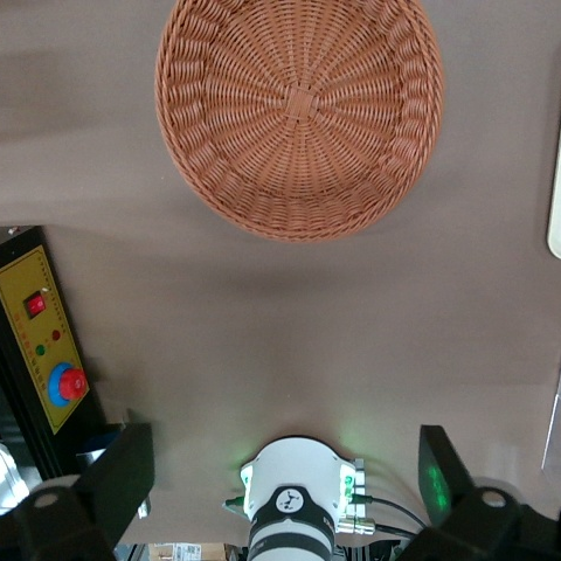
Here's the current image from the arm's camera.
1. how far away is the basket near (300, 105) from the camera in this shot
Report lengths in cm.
50.1
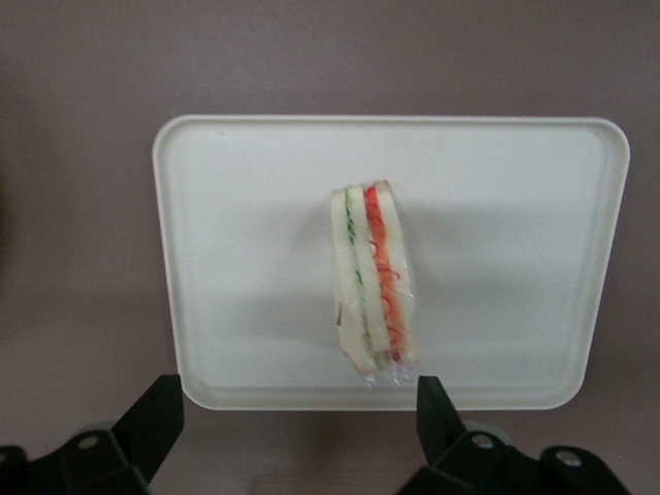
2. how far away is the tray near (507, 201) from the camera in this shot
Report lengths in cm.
33.4
